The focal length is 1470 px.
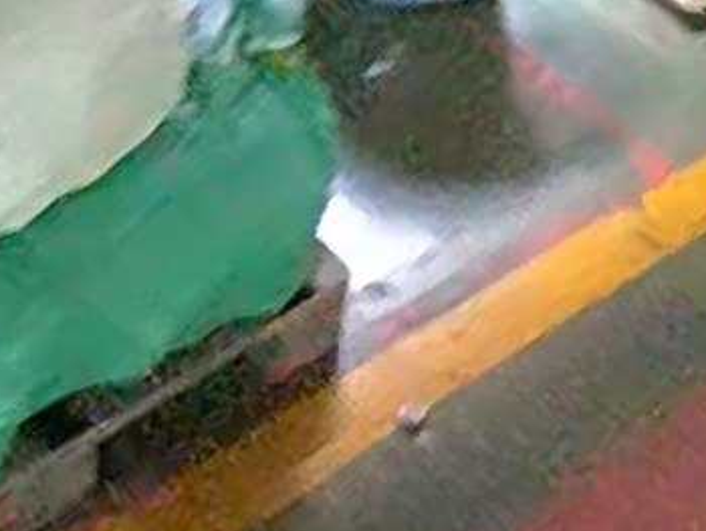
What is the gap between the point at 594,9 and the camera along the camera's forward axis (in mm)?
2377

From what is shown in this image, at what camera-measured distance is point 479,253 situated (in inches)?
77.44

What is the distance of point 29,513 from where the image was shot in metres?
1.547

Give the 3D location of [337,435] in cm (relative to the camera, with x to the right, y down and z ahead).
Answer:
(-1.9, 20.5, 178.0)

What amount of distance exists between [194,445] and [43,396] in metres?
0.204

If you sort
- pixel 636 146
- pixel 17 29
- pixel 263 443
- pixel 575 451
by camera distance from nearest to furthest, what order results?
pixel 17 29
pixel 263 443
pixel 575 451
pixel 636 146

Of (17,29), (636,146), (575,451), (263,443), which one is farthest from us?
(636,146)

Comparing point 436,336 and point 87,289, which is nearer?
point 87,289

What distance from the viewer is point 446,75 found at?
2181 mm

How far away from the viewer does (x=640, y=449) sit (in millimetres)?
1956

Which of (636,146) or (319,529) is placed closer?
(319,529)

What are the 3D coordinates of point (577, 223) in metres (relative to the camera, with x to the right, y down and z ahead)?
(0.303, -0.058, 2.000)

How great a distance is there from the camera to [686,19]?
235.9 centimetres

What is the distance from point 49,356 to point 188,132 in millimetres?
282

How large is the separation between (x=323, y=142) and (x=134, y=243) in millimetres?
279

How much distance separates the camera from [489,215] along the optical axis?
2.033 metres

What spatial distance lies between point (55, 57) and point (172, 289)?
0.978 feet

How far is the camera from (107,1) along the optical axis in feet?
4.843

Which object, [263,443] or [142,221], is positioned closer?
[142,221]

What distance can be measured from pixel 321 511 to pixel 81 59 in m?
0.640

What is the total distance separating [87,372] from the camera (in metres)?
1.554

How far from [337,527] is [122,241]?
18.60 inches

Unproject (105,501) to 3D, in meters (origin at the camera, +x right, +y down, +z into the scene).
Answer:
(-0.270, 0.258, 1.598)
